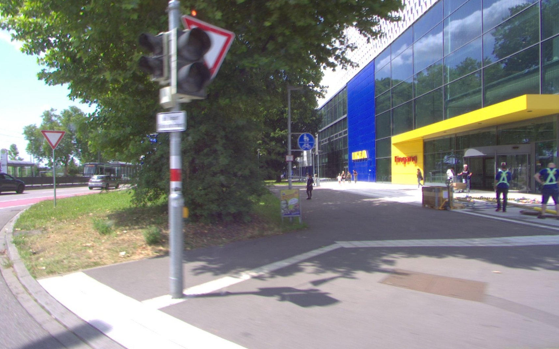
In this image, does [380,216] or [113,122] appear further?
[380,216]

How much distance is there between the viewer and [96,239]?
22.4 feet

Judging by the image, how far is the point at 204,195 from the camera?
8310 millimetres

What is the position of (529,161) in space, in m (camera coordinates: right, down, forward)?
(15.23, -0.78, 19.99)

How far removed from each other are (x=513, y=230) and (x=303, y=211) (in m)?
8.17

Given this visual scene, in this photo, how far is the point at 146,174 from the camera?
8649 mm

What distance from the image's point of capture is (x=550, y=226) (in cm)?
980

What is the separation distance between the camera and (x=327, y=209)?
52.6 ft

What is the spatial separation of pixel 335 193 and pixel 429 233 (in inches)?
681

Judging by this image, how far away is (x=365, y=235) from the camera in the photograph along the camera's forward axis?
883cm

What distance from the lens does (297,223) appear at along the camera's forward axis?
11.0 metres

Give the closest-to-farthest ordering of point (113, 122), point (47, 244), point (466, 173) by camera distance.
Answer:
1. point (47, 244)
2. point (113, 122)
3. point (466, 173)

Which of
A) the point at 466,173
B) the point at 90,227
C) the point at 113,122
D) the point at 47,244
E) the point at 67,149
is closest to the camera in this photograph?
the point at 47,244

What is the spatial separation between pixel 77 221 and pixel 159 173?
2728 mm

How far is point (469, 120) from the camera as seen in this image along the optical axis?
21583mm

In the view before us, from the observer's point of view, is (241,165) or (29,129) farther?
(29,129)

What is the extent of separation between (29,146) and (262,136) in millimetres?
90685

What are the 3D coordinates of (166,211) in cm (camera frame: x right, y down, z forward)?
(-336, 105, 953)

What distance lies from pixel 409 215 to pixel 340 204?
208 inches

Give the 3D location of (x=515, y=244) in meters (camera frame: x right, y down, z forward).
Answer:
(5.40, 1.54, 7.52)

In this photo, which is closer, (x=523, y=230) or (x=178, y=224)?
(x=178, y=224)

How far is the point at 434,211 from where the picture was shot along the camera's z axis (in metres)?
13.8

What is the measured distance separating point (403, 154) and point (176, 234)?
3135 centimetres
